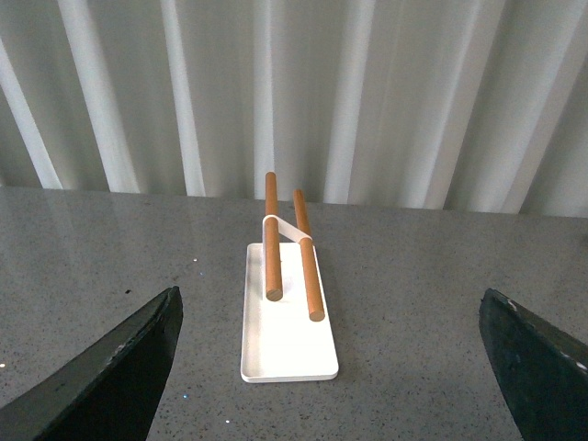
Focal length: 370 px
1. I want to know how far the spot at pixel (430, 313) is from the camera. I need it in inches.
18.9 inches
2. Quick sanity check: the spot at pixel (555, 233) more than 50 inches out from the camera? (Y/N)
N
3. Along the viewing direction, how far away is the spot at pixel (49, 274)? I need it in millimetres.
518 millimetres
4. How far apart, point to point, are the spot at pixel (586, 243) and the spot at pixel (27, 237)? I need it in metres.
0.960 metres
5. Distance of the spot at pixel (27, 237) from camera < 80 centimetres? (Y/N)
Y
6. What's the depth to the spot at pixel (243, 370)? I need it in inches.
15.4 inches
